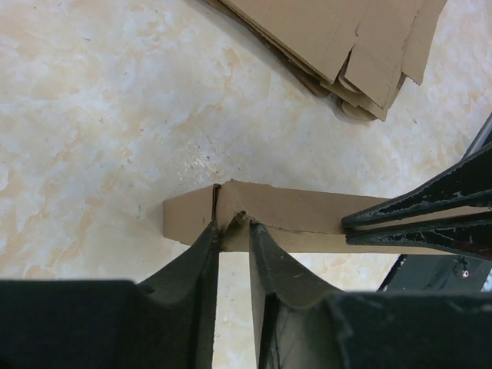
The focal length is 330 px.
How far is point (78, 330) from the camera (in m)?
0.03
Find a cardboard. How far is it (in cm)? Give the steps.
Position in the image: (300, 214)
Endpoints: (304, 251), (305, 190)
Size in the image = √((305 - 304)² + (251 - 190)²) = 61 px
Physical size ≈ 3.1 cm
Depth = focal length · physical size / size in the image = 330 · 3.1 / 61 = 16.8 cm
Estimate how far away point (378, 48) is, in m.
0.35
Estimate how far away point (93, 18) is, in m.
0.27
